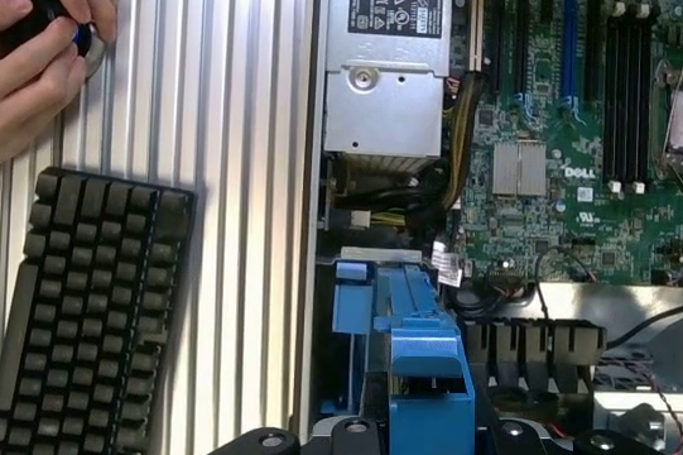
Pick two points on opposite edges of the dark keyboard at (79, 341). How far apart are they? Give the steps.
True size ≈ 11.6 cm
Edge pixels: (8, 327), (160, 358)
Size in pixels = sqrt((160 - 8)^2 + (358 - 327)^2) = 155 px
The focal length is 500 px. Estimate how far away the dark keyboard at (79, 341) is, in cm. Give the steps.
Distance = focal length * true size / size in pixels = 500 * 11.6 / 155 = 37.4 cm
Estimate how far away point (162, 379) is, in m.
0.401
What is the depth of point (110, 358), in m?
0.381
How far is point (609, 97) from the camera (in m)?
0.414
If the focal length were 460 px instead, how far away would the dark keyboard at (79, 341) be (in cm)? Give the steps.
Distance = focal length * true size / size in pixels = 460 * 11.6 / 155 = 34.4 cm
